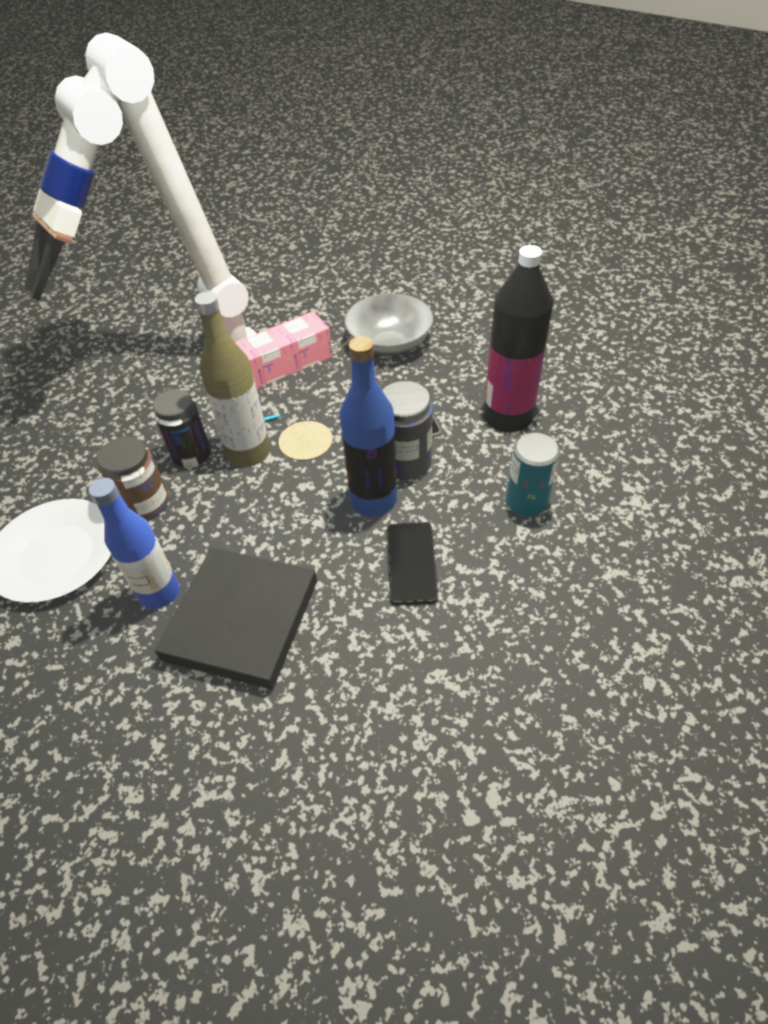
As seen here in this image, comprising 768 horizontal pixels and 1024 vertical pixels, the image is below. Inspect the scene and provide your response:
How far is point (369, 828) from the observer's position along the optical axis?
2.546ft

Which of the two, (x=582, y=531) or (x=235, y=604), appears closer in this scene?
(x=235, y=604)

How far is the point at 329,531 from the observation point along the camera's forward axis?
105.1 centimetres

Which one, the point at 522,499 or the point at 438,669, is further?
the point at 522,499

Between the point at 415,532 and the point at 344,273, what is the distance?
749mm

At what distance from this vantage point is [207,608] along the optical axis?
93.5 cm

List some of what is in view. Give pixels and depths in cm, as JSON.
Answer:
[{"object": "bottle", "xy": [134, 548], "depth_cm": 86.9}, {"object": "jar", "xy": [181, 428], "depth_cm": 107.4}]

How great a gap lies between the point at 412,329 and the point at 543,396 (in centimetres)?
30.5

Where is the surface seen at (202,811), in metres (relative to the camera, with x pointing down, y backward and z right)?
(0.351, -0.795, -0.213)

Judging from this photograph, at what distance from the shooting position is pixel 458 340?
4.398 ft

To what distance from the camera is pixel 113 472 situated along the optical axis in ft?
3.256

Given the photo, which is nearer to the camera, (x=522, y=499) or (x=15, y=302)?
(x=522, y=499)

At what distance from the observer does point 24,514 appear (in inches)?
42.13

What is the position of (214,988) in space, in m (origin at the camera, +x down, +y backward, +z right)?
(0.482, -0.686, -0.171)

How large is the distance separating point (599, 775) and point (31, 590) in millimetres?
816

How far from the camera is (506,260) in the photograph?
151.6 centimetres

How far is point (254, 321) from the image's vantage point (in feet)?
4.620

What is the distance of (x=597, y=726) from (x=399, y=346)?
0.742 meters
